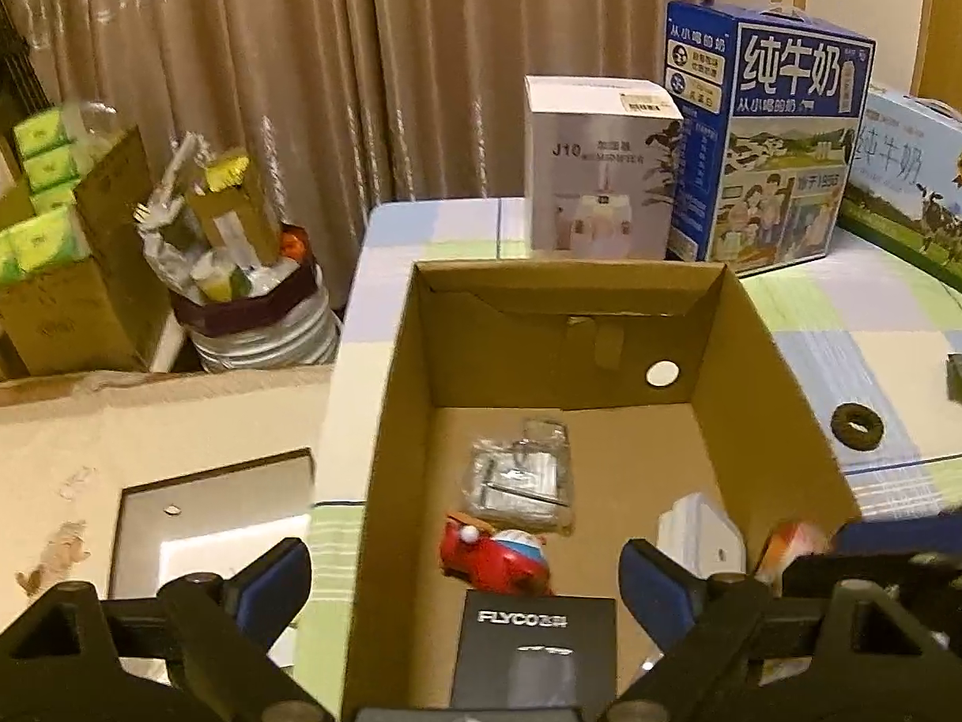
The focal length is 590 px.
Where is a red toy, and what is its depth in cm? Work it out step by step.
Pixel: (494, 561)
Opposite edges: (439, 544), (549, 574)
Size in pixels = sqrt((549 - 439)^2 + (574 - 544)^2) = 114 px
Real size: about 6.4 cm
Depth = focal length * real size / size in pixels = 590 * 6.4 / 114 = 33.1 cm
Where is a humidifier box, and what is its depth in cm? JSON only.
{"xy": [597, 164], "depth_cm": 48.0}
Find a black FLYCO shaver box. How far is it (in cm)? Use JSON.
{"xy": [534, 651], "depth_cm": 26.6}
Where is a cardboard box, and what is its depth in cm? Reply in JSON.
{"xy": [561, 275], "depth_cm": 36.8}
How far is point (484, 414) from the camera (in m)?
0.448
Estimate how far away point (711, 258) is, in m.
0.540
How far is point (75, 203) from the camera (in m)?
0.764
